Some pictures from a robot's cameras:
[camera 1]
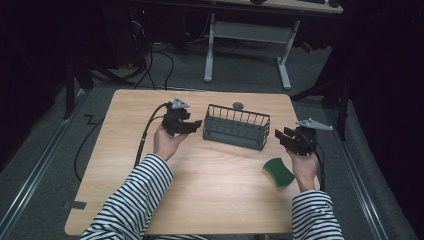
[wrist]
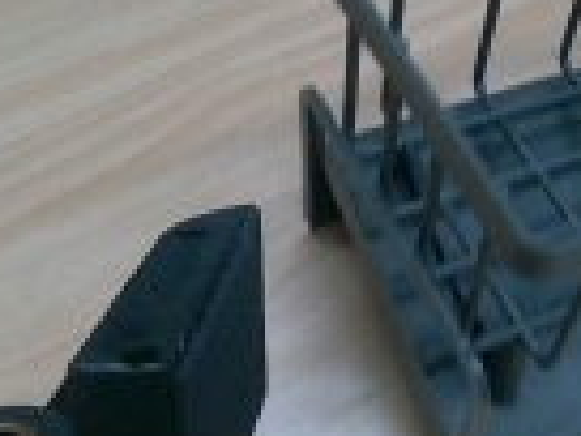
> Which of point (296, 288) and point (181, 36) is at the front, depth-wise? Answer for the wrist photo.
Point (296, 288).
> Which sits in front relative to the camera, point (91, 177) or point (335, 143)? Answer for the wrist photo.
Point (335, 143).
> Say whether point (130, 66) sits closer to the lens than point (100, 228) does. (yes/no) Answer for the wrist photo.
No.
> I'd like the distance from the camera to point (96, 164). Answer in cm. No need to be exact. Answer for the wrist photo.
29 centimetres.
